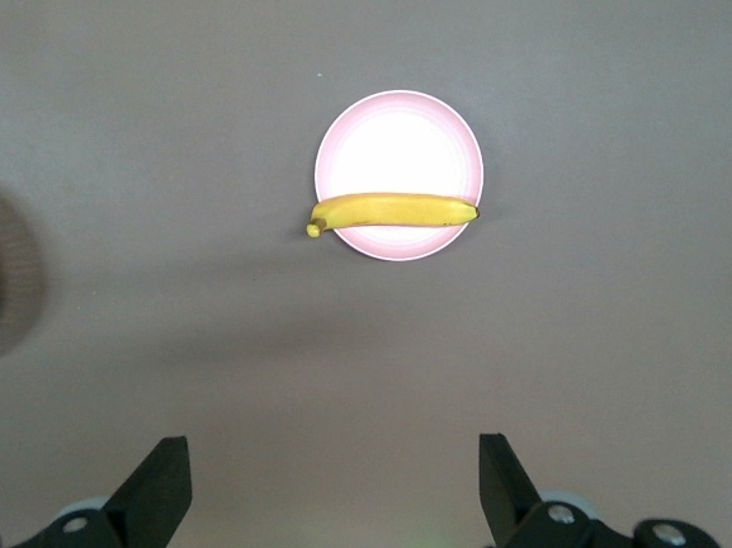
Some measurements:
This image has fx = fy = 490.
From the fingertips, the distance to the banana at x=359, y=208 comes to 423 millimetres.
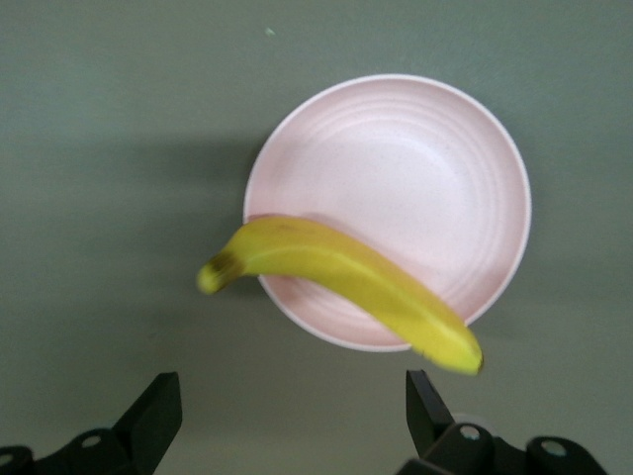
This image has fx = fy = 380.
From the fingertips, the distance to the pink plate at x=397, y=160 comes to 166 millimetres.
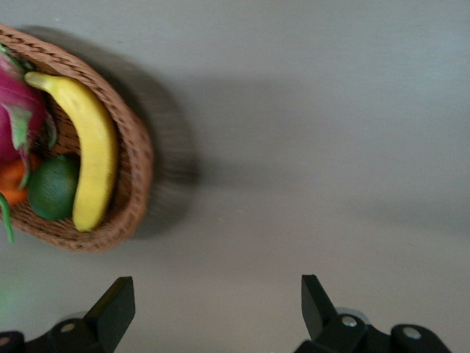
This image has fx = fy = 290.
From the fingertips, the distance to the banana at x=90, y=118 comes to 245 millimetres.
